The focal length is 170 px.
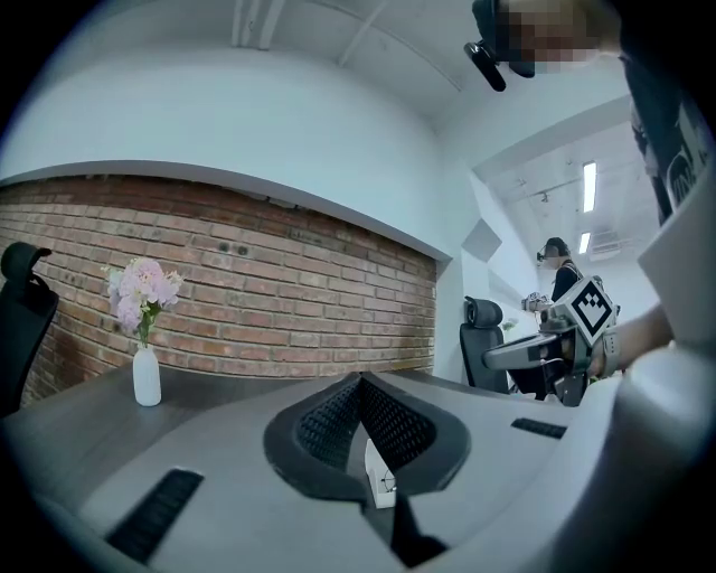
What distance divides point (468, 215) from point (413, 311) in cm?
69.2

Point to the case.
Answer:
(380, 480)

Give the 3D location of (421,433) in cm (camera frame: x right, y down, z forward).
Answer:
(2.7, 6.2, 5.6)

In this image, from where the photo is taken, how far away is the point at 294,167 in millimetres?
542

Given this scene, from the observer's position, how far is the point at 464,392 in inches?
19.81

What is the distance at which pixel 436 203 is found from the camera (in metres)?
0.98

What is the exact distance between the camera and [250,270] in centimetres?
55.2

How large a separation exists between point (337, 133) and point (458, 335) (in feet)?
4.10

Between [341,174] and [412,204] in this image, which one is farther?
[412,204]

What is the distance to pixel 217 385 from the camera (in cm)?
37.1

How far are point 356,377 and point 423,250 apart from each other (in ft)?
3.09

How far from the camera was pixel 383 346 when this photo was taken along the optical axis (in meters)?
0.79

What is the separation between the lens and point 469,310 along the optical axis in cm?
81.7

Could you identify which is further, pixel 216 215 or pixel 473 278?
pixel 473 278

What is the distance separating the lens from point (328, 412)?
0.249ft

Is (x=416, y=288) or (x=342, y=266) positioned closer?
(x=342, y=266)

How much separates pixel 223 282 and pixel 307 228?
39.0 centimetres

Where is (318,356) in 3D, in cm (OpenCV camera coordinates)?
(-15.3, 27.5, 62.9)
